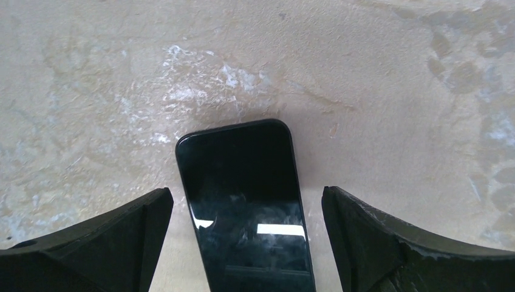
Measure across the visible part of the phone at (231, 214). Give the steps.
Real size ≈ 7.1 cm
Edges: (192, 221), (301, 203)
Size in the image = √((301 − 192)² + (221 − 203)²) = 110 px
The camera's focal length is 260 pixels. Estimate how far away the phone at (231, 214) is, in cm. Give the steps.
Distance = focal length × real size / size in the image = 260 × 7.1 / 110 = 16.8 cm
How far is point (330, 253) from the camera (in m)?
0.180
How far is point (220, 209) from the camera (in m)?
0.168
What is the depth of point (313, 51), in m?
0.150
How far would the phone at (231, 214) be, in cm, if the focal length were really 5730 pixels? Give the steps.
Distance = focal length × real size / size in the image = 5730 × 7.1 / 110 = 369.8 cm
